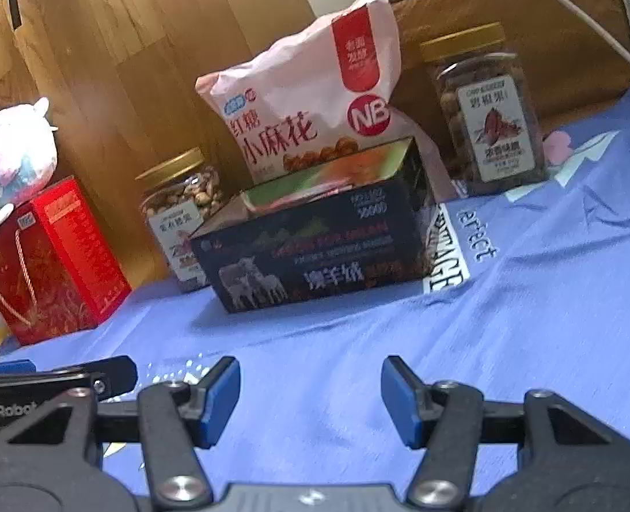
Input: What's the straight distance from the spot at pixel [402, 181] over to the spot at pixel [370, 299], in centimeters? Tell me briefly.
Output: Roughly 9.2 centimetres.
Input: What's the straight distance from the spot at pixel [178, 311] over to the spot at pixel [588, 81], in centimeters? Tell me briefly.
Output: Roughly 56.0 centimetres.
Input: What's the straight distance from the spot at pixel [166, 460] over to the spot at pixel [592, 40], in centimeters? Tell me briefly.
Output: Roughly 57.5 centimetres.
Input: Tell me the distance from the camera to the spot at pixel [178, 311]. Answer in centimeters. Answer in a sentence.
Output: It's about 44.8 centimetres away.
Input: I need the depth offset of the spot at pixel [497, 114] relative to the spot at pixel [166, 460], please. Answer in centimeters. Tell me briefly.
Output: Something like 30.5 centimetres.
